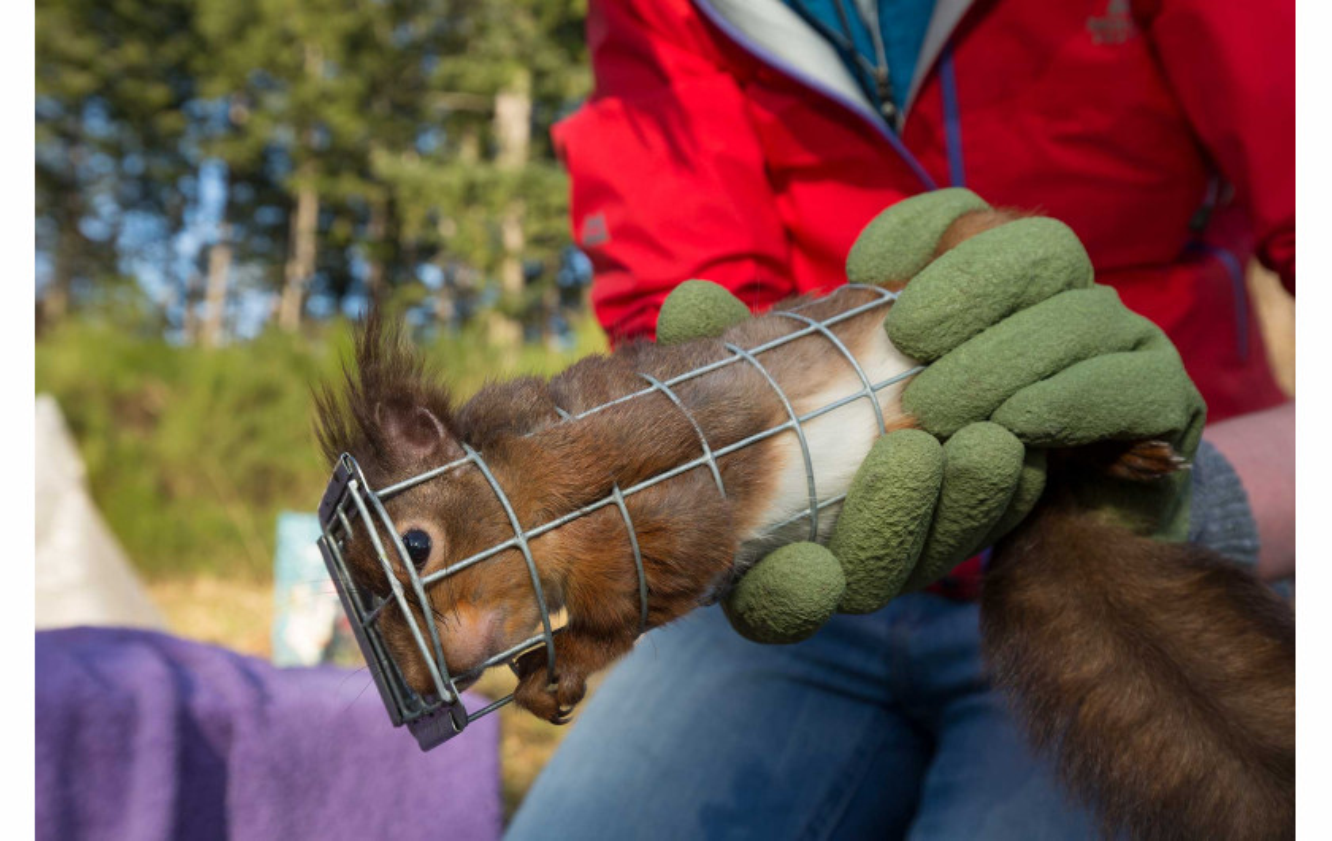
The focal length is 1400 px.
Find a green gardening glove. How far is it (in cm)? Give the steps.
Location: (963, 408)
Edge pixels: (734, 622), (1091, 284)
Size in the image = √((1091 - 734)² + (622 - 284)²) = 492 px
Real size ≈ 13.3 cm
Distance = focal length · real size / size in the image = 1400 · 13.3 / 492 = 37.8 cm
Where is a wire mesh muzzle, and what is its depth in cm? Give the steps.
Location: (371, 510)
Edge pixels: (357, 633), (895, 295)
Size in the image = √((895 - 357)² + (633 - 295)²) = 635 px
Real size ≈ 15.7 cm
Distance = focal length · real size / size in the image = 1400 · 15.7 / 635 = 34.6 cm
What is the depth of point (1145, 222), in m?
0.47
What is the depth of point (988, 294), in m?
0.38
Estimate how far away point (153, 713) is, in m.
0.48
